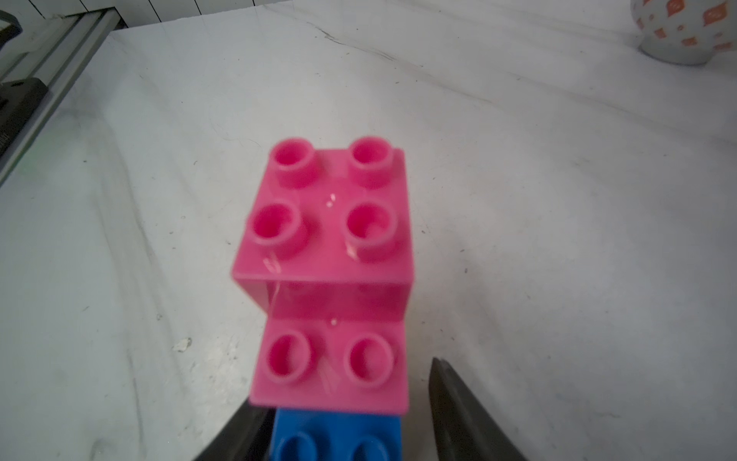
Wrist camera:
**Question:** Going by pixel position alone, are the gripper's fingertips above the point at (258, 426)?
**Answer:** yes

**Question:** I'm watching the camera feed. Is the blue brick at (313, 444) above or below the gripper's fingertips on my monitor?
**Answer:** below

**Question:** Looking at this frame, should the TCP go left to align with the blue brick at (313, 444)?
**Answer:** yes

